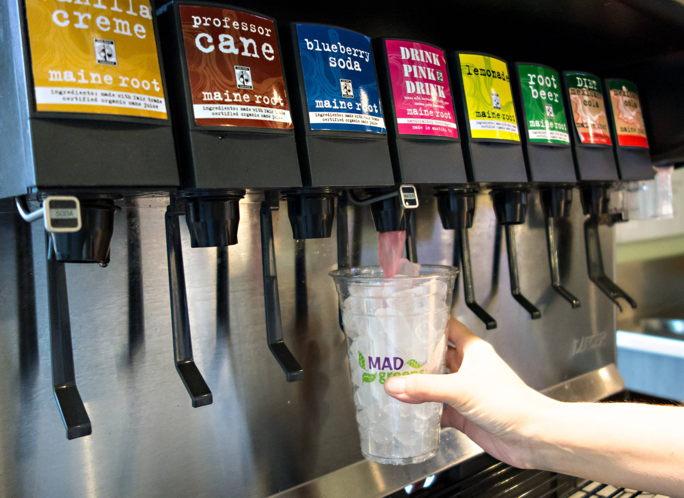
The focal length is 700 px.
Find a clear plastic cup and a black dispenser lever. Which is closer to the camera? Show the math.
Clear plastic cup: pixel (395, 349), depth ≈ 50.9 cm
Black dispenser lever: pixel (67, 247), depth ≈ 40.9 cm
Depths: 40.9 < 50.9
Closer to the camera: black dispenser lever
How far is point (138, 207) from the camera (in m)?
0.53
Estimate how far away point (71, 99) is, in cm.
38.7
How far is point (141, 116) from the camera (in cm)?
40.6
